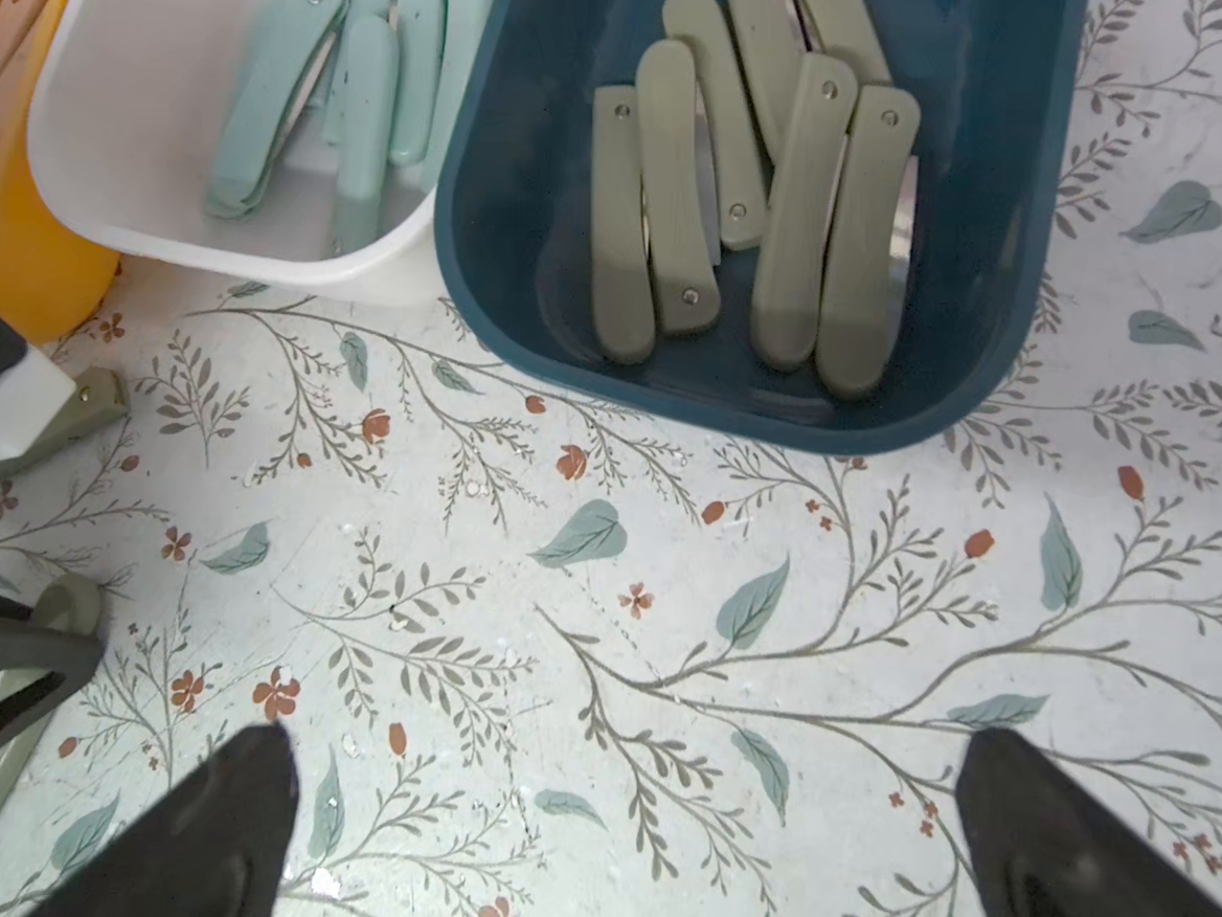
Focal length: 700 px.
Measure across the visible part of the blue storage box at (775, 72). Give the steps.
Physical size ≈ 16.3 cm
Endpoints: (492, 26), (1066, 120)
Size in the image = √((1066 − 492)² + (120 − 26)²) = 582 px
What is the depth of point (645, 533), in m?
0.244
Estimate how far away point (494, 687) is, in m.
0.241
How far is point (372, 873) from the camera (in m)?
0.234
